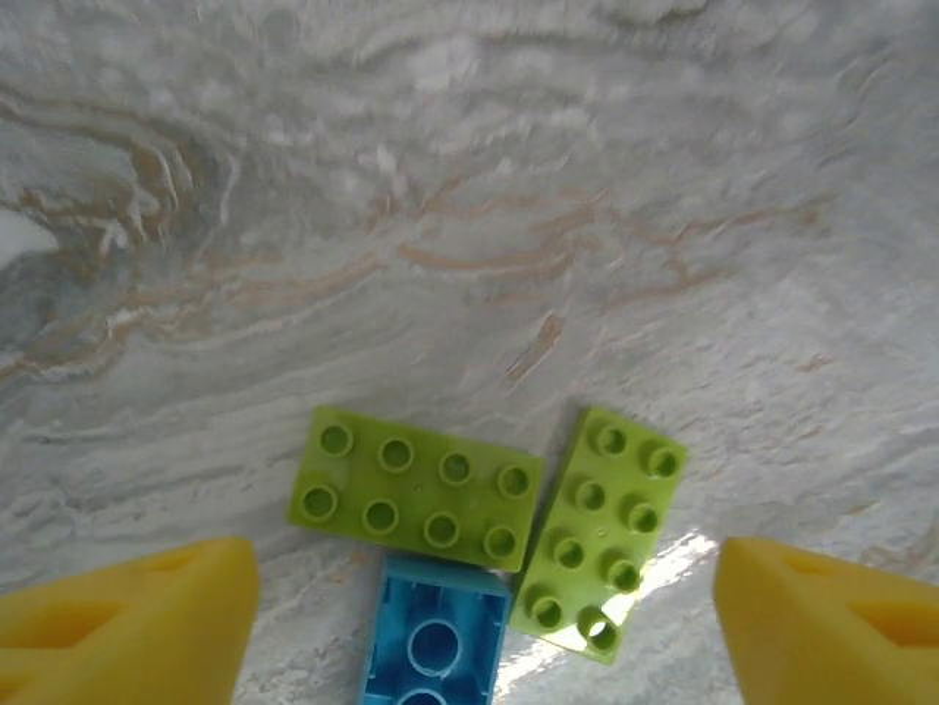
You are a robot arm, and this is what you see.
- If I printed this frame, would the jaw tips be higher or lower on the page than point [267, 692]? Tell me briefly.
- In the frame, the jaw tips appear higher than point [267, 692].
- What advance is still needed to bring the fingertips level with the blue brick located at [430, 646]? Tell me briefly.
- Around 2.5 centimetres forward.
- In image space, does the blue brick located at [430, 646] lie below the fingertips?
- Yes.
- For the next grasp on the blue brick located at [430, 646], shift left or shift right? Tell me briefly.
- The blue brick located at [430, 646]? left.
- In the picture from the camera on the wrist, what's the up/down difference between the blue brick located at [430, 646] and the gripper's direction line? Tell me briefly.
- Just 5.1 centimetres down.
